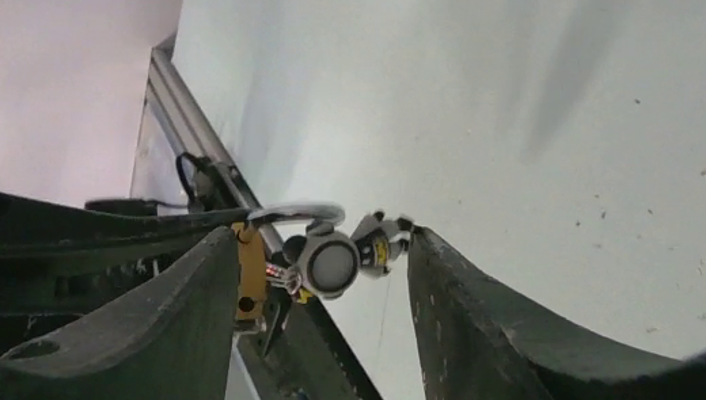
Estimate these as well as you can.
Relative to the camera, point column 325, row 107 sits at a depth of thirty-nine centimetres.
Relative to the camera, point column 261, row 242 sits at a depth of eighteen centimetres.
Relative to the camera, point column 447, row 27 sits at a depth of thirty centimetres.
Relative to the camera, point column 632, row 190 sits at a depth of twenty-two centimetres.
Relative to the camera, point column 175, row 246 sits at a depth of eighteen centimetres.
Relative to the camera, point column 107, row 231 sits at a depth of seventeen centimetres.
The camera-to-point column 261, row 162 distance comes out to forty-seven centimetres.
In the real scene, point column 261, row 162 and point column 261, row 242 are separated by thirty centimetres, point to point.
